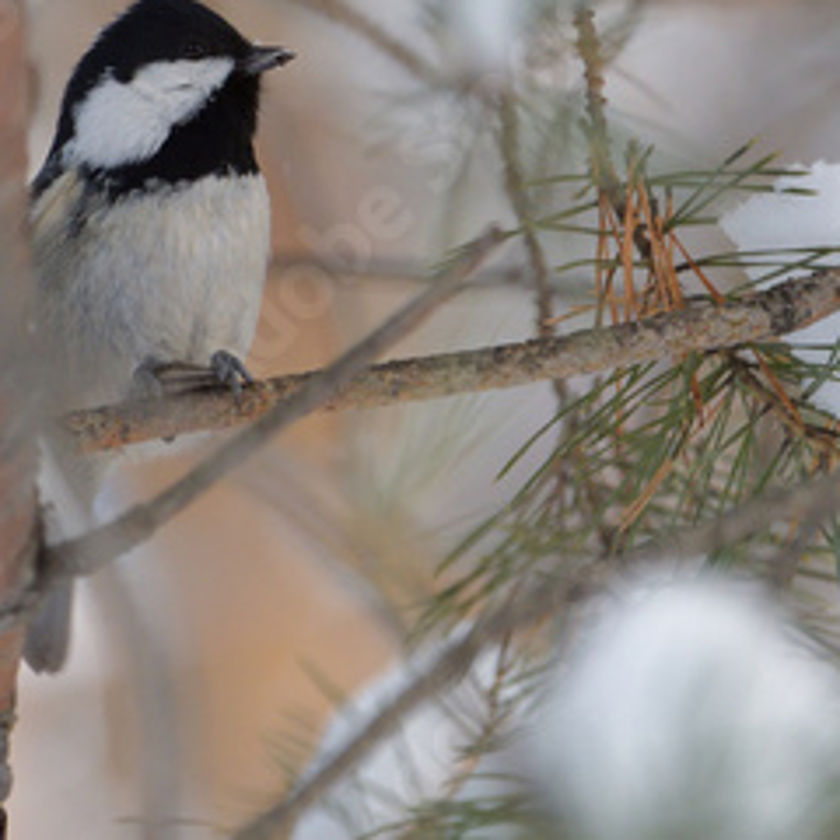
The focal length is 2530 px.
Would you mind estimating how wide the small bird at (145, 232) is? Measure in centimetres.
4.2 centimetres.

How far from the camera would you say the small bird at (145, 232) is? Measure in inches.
17.6 inches.

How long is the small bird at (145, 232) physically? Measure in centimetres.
12.1 centimetres.

